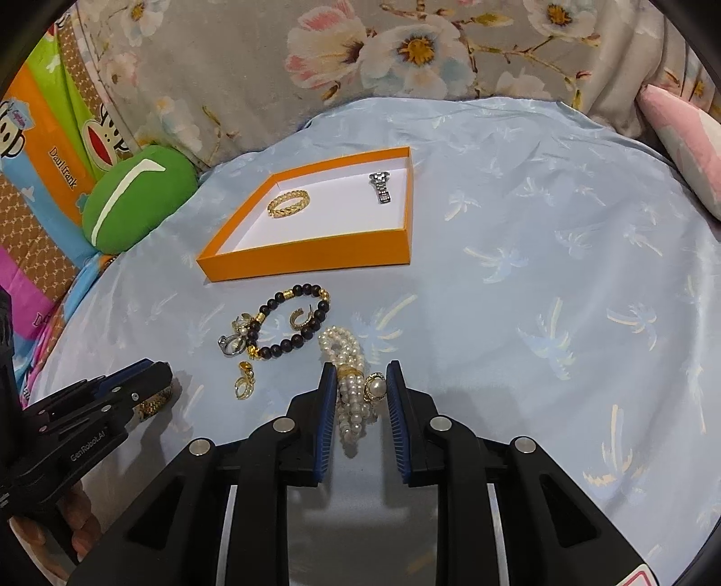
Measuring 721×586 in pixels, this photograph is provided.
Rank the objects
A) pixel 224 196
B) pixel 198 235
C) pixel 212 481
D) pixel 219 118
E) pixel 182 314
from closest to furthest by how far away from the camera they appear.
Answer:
1. pixel 212 481
2. pixel 182 314
3. pixel 198 235
4. pixel 224 196
5. pixel 219 118

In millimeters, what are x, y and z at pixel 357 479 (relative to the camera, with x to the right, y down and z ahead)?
(-2, 85, 115)

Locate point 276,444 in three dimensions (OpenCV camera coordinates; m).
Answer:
(-0.023, 0.039, 0.066)

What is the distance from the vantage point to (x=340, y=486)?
0.374 feet

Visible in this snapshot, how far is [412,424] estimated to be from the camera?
77 millimetres

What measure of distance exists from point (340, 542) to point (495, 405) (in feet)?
0.333

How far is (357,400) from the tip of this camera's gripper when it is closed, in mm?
12

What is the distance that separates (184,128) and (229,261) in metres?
0.573

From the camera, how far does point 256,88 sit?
43.4cm

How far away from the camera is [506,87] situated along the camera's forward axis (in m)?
0.381

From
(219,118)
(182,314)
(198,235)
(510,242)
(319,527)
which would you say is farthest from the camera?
(219,118)

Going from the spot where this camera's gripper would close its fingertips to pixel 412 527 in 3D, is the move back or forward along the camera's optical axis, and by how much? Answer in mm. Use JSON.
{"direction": "back", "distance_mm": 37}

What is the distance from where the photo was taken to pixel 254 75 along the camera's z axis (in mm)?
406

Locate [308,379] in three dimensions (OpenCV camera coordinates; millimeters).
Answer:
(-32, 46, 162)

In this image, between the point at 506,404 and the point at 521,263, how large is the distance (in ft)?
0.362

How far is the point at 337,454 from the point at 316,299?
11.7 centimetres

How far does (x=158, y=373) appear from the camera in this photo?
147mm

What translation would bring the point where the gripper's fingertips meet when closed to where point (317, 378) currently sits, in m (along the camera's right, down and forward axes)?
(-0.028, 0.008, 0.032)

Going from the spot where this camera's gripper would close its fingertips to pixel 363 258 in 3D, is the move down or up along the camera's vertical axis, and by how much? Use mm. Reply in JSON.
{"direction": "up", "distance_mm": 71}

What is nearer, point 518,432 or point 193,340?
point 518,432

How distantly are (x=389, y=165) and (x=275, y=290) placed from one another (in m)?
0.234

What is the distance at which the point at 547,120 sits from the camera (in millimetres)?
332

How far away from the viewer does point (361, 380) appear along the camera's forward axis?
0.127m

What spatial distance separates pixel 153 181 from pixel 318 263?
2.037 ft

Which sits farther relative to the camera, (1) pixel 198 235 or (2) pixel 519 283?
(1) pixel 198 235

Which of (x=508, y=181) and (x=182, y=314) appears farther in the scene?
(x=508, y=181)

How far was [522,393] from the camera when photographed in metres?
0.122
